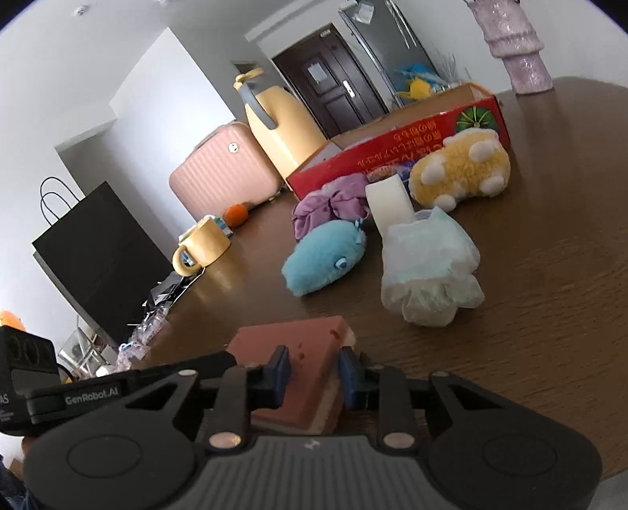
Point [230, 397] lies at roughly 7.8cm from the camera.
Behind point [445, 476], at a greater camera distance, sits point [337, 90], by 426.9cm.
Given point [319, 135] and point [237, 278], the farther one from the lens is point [319, 135].
